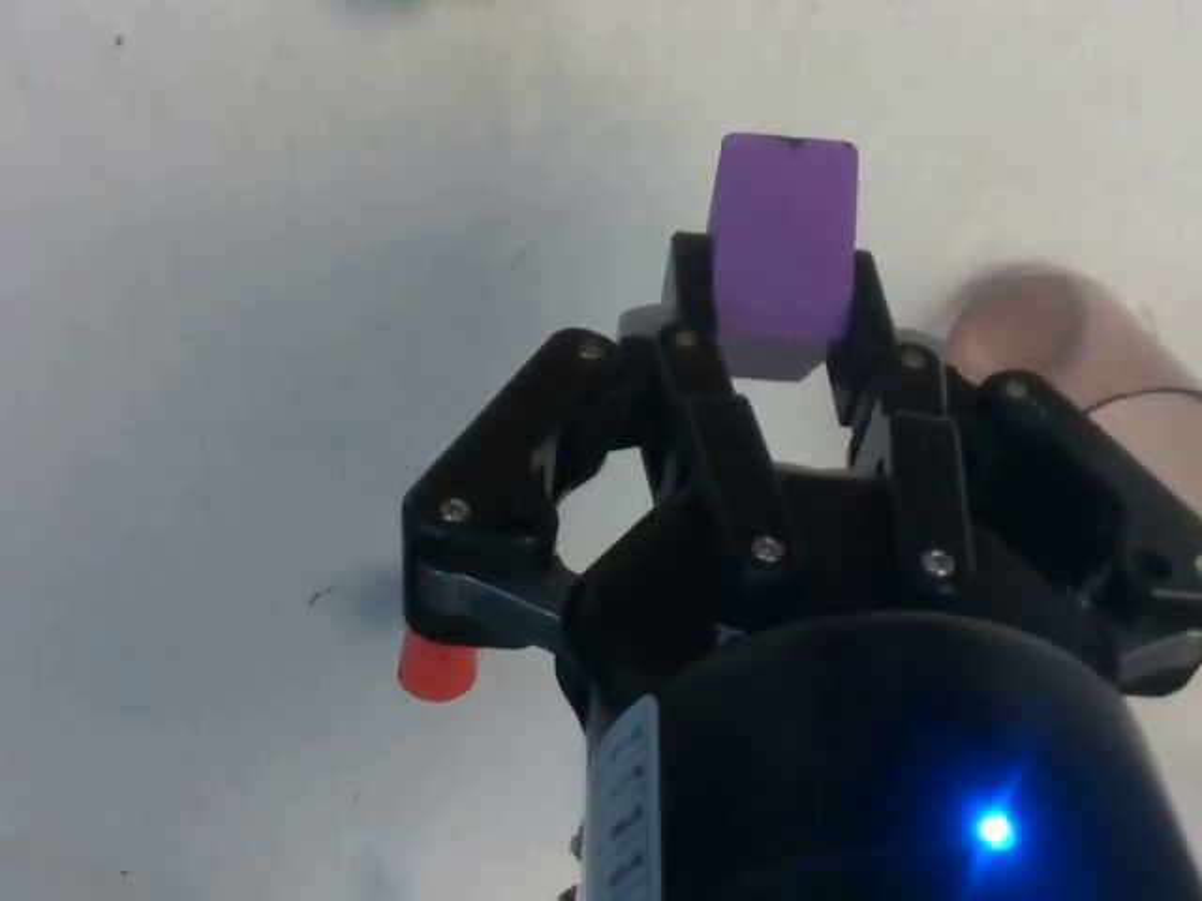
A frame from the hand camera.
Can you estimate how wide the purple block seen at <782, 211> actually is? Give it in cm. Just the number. 2.5
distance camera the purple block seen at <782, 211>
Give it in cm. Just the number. 21.0
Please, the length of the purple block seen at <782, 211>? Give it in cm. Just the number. 4.4
